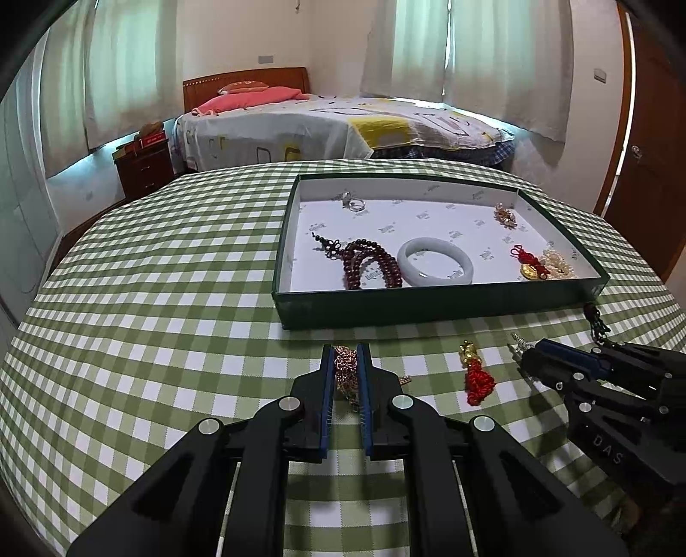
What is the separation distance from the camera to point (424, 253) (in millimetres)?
242

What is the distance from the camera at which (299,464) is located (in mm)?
111

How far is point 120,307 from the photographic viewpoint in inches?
7.11

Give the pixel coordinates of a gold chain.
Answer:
[345, 371]

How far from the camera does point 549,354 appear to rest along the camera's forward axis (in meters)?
0.123

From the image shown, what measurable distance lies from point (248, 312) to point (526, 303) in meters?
0.221

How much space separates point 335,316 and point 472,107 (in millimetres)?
1877

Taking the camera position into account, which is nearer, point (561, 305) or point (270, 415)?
point (270, 415)

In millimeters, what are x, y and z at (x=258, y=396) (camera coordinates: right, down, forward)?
(-52, 64, 138)

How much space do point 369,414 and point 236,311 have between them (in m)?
0.146

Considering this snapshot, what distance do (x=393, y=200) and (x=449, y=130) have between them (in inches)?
33.85

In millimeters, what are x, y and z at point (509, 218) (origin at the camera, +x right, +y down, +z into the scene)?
(222, -93, 299)

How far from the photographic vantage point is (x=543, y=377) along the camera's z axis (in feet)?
0.391

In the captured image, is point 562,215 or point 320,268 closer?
point 320,268

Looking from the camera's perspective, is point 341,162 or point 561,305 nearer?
point 561,305

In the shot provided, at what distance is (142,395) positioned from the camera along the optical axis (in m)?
0.125

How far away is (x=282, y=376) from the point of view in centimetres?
14.9

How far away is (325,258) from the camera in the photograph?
23.2 centimetres
